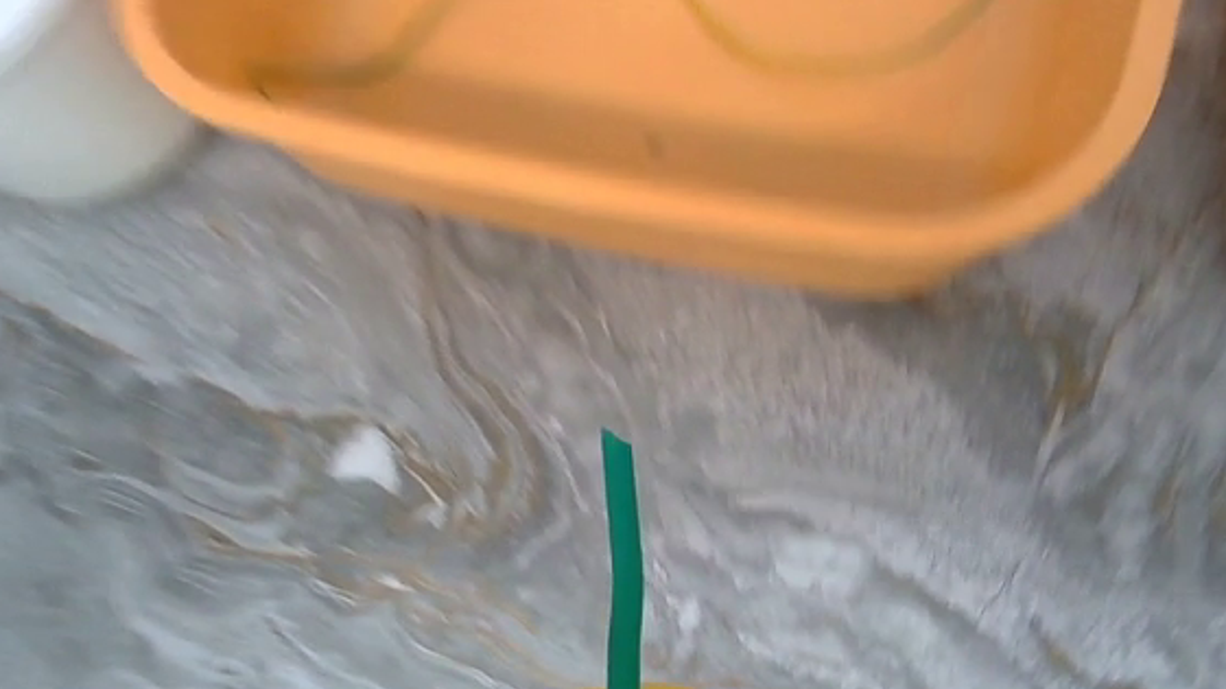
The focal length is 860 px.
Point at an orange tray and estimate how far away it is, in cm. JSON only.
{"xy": [578, 101], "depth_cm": 26.4}
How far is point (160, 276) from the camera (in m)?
0.277
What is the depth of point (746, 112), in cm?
25.4
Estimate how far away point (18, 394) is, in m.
0.275
